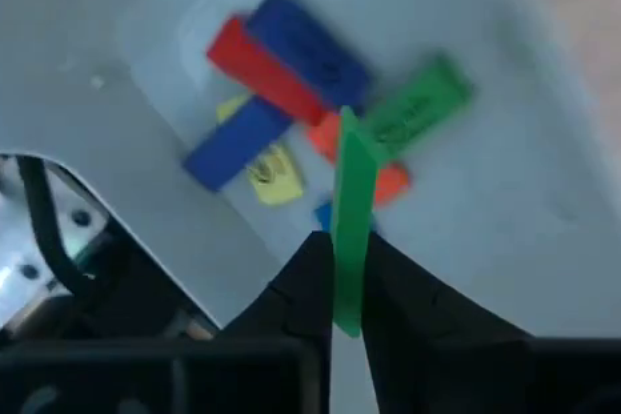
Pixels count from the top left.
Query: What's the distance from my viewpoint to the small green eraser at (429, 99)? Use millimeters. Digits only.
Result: 163
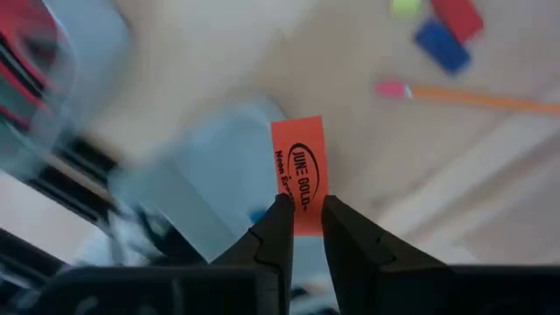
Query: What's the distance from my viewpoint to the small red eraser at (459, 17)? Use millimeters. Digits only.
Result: 214
